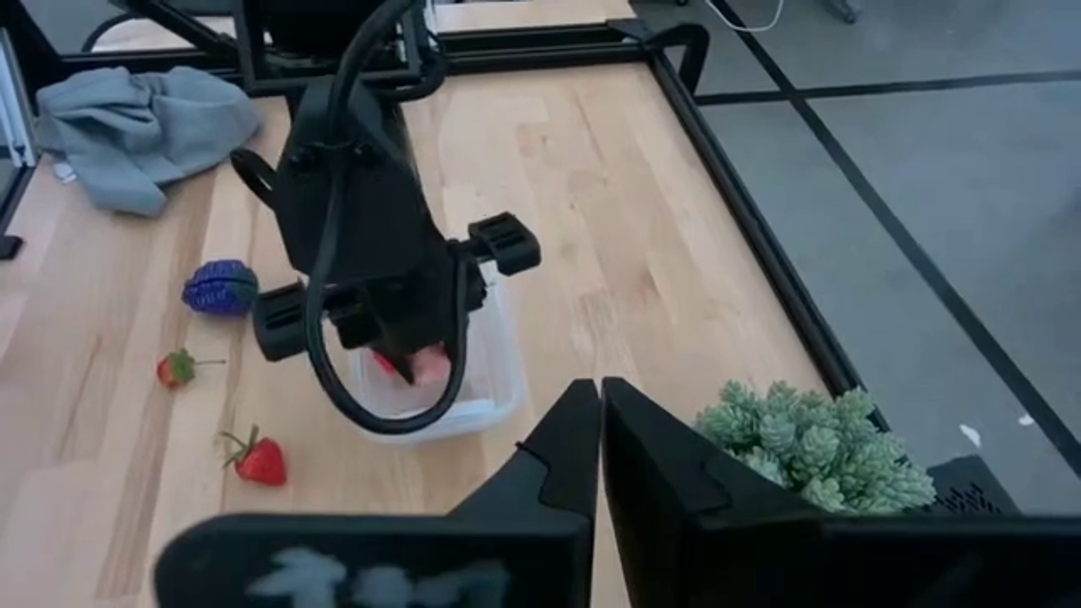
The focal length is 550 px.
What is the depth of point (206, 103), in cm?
57.1
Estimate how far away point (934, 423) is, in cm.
138.8
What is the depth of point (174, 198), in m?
0.559
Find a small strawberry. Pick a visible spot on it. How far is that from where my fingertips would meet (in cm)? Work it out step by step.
Where the fingertips would meet: at (595, 400), depth ≈ 10.9 cm
Small strawberry: at (257, 461), depth ≈ 38.3 cm
Ahead = object depth − fingertip depth = 38.3 − 10.9 = 27.4 cm
Right of the fingertips ≈ -21.1 cm
Down from the fingertips ≈ 9.1 cm
Distance = √(ahead² + right² + down²) = √(27.4² + (-21.1)² + 9.1²) = 35.8 cm
